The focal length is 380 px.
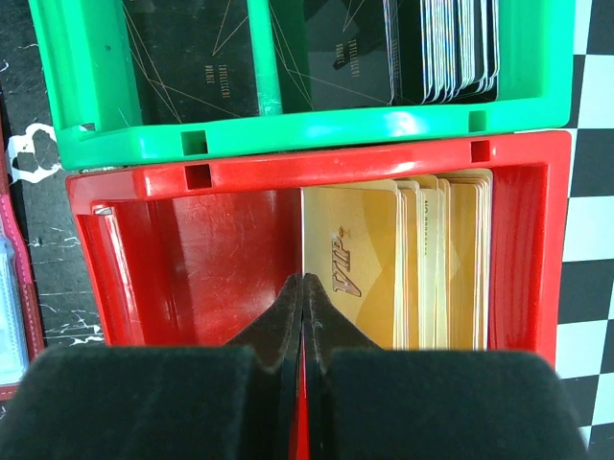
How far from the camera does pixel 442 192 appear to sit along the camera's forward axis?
15.9 centimetres

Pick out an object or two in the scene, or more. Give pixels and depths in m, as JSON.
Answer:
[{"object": "red bin", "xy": [192, 240], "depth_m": 0.186}]

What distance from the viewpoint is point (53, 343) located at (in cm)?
18.8

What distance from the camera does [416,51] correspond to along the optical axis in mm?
139

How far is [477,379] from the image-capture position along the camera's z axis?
3.2 cm

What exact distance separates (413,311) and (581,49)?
0.15 m

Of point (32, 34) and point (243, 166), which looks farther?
point (32, 34)

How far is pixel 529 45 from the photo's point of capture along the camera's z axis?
0.13 metres

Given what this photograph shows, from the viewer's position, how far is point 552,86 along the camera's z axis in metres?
0.12

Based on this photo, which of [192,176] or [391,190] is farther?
[391,190]

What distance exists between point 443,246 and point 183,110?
13.3 centimetres

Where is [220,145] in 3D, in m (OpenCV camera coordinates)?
(-0.025, -0.025, 0.107)

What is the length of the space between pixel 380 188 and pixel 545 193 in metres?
0.06

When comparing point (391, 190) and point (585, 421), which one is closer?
point (391, 190)

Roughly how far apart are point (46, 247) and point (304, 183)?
14.2cm

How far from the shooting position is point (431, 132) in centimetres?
11.7

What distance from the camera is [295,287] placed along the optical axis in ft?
0.42

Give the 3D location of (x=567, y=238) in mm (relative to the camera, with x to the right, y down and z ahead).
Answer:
(141, 2, 201)
